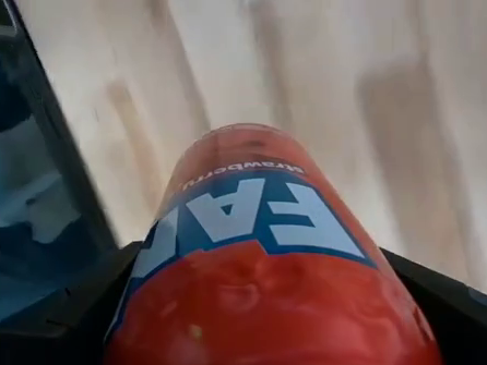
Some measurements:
What distance lies between the red soda can at pixel (269, 271) and the tips of the gripper? Answer: 5.2 cm
